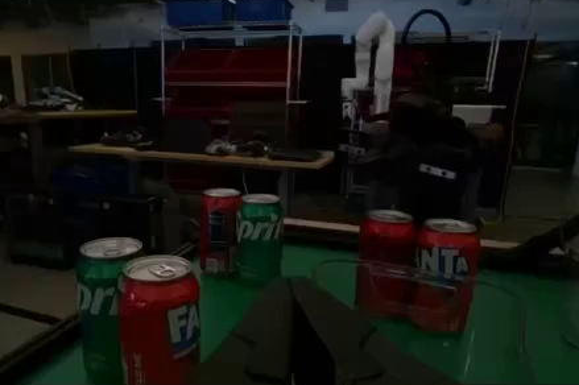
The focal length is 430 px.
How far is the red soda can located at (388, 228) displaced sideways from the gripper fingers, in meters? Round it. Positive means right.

0.15

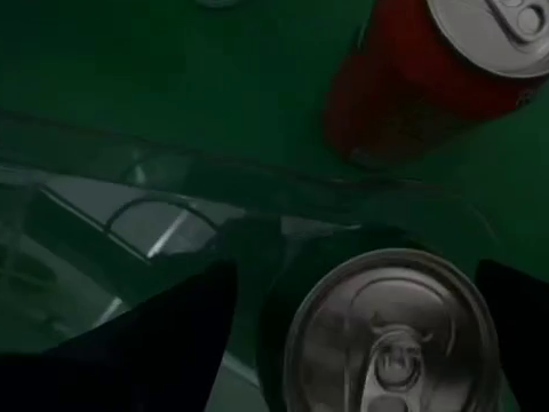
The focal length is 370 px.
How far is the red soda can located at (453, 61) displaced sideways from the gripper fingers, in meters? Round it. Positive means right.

0.03

